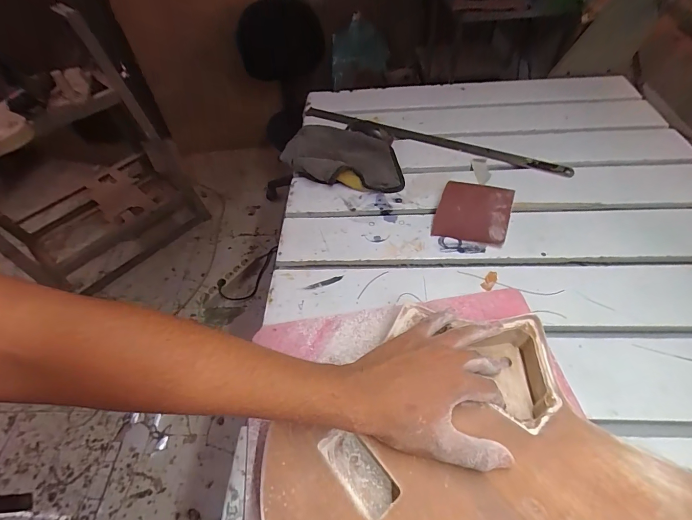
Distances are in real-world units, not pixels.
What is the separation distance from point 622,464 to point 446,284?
24.1 centimetres

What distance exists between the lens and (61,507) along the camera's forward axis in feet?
3.356

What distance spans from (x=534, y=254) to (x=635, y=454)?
261 millimetres

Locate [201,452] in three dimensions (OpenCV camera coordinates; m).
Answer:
(-0.453, 0.602, 1.096)

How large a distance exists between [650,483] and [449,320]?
0.193m

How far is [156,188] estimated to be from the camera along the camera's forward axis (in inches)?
66.11

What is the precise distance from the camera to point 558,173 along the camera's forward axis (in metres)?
0.584

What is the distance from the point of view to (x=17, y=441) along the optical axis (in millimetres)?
1140

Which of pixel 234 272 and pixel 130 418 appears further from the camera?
pixel 234 272

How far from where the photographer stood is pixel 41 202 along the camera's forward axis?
161.8cm

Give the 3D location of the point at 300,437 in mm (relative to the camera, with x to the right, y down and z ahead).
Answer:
(-40, 158, 311)

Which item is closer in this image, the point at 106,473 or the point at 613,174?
the point at 613,174

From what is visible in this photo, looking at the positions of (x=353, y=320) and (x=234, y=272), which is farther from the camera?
(x=234, y=272)

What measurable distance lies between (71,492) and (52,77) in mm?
1411

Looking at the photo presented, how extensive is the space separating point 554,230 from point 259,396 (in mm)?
469

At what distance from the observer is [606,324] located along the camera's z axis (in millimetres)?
412

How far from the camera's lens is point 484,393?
30.7 centimetres

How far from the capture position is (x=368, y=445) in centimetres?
30.4

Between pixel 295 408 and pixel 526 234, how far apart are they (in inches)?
16.05

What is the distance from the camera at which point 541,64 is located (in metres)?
1.398

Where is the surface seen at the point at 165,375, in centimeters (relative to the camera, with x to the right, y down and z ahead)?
(-11.6, 7.4, 22.5)

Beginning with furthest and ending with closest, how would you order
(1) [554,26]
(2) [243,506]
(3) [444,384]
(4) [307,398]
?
(1) [554,26] → (2) [243,506] → (3) [444,384] → (4) [307,398]

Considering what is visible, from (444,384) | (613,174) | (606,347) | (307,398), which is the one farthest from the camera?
(613,174)
